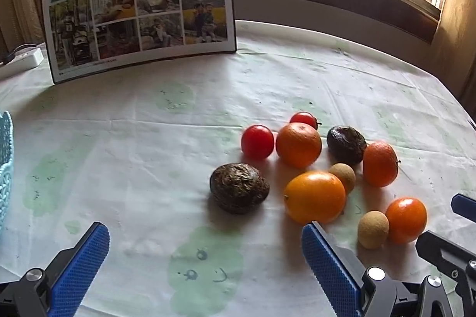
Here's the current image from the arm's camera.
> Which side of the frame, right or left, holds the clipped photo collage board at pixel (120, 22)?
Left
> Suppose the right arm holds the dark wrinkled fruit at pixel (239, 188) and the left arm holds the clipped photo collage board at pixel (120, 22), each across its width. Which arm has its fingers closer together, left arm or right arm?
Right arm
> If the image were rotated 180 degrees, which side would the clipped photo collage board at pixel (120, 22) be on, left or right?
Right
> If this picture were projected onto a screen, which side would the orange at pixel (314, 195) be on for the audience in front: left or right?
Right
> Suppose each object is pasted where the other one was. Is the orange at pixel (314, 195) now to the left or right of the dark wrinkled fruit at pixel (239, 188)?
Left
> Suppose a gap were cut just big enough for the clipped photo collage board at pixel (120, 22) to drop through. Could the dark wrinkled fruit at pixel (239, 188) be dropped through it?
Yes
